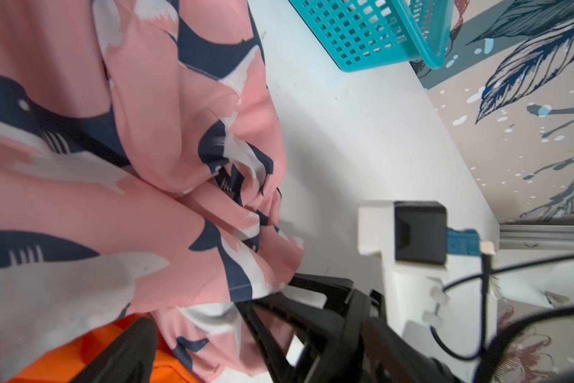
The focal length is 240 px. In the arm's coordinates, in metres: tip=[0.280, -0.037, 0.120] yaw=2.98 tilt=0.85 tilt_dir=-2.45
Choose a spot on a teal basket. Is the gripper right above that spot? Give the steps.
Teal basket: at (371, 31)
Spot straight below the gripper: (179, 280)
Error right in the picture ≈ 0.167 m
Error up in the picture ≈ 0.225 m
Picture right, in the arm's axes = (cos(yaw), sin(yaw)) = (cos(2.98), sin(2.98)) = (-0.987, 0.161)
Picture up, in the arm's axes = (-sin(yaw), cos(yaw)) = (-0.161, -0.987)
Move = error right × picture right + error up × picture up = 0.167 × (-0.987, 0.161) + 0.225 × (-0.161, -0.987) = (-0.201, -0.195) m
Goal = tip + move = (0.280, -0.037) + (-0.201, -0.195) = (0.079, -0.232) m
Distance to move = √((-0.201)² + (-0.195)²) = 0.280 m
Lined up (within 0.02 m)? 0.280 ≥ 0.02, so no
